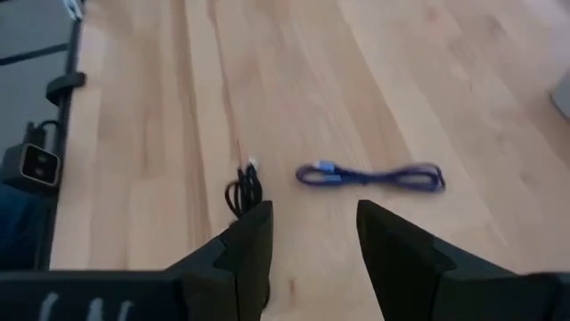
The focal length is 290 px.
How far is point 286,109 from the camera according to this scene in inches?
14.22

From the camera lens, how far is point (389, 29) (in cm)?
39.3

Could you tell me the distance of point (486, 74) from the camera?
34.4 centimetres

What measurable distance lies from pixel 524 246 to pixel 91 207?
45.9cm

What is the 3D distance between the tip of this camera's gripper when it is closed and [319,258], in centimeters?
19.1

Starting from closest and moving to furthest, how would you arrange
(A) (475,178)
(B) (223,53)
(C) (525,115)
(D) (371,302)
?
(D) (371,302) < (A) (475,178) < (C) (525,115) < (B) (223,53)

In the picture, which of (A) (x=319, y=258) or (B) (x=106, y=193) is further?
(B) (x=106, y=193)

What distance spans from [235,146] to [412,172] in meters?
0.202

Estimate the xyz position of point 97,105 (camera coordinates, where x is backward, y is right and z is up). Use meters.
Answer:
(-0.407, -0.268, 0.081)

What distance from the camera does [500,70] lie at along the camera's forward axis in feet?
1.129

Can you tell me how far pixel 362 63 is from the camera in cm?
37.6

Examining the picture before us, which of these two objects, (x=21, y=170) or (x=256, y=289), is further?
(x=21, y=170)

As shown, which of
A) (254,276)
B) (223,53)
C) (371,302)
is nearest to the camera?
(254,276)

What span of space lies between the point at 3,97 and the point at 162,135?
1.473 meters

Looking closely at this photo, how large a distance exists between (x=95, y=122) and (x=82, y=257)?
0.182 meters

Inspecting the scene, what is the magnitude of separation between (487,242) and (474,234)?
1.2 centimetres

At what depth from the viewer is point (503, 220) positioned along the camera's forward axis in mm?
275

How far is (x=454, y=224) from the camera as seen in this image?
0.279 m

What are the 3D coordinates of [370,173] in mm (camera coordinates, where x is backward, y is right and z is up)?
(-310, 90, -12)

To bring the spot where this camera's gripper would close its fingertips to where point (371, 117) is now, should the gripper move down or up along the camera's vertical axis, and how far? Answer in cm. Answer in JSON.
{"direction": "up", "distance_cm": 7.2}

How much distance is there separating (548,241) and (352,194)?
0.592ft

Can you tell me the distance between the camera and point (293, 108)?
360 millimetres

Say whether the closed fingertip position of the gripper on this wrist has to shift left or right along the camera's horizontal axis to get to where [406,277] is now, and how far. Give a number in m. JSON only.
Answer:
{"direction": "right", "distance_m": 0.019}

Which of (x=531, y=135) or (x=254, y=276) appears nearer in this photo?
(x=254, y=276)

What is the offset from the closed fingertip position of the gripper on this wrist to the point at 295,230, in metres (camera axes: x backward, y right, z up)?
(-0.189, -0.001, -0.051)

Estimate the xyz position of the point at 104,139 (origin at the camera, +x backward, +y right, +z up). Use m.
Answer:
(-0.380, -0.241, 0.031)

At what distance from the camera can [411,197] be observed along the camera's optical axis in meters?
0.295
